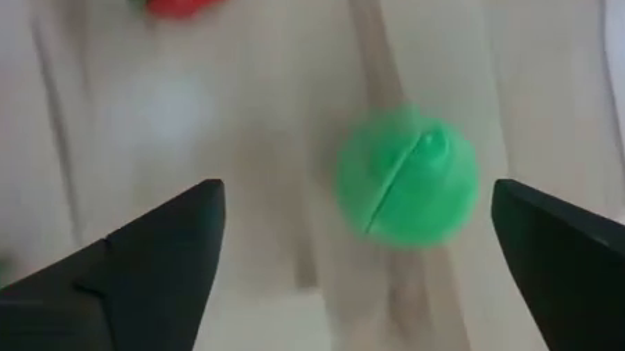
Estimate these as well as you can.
the green ball left-right relation to gripper:
right
the green ball depth estimate (centimetres):
15.5
